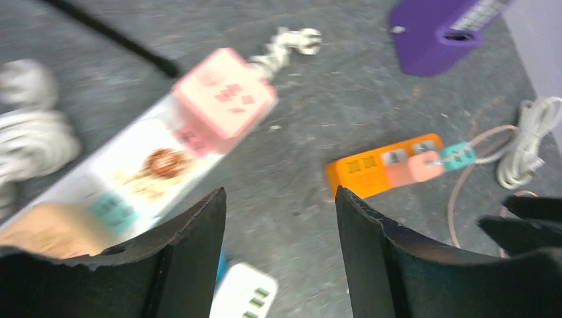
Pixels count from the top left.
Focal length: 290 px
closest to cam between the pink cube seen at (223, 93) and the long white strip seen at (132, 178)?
The long white strip.

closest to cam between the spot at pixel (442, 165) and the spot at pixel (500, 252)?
The spot at pixel (442, 165).

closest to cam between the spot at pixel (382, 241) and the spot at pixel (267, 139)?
The spot at pixel (382, 241).

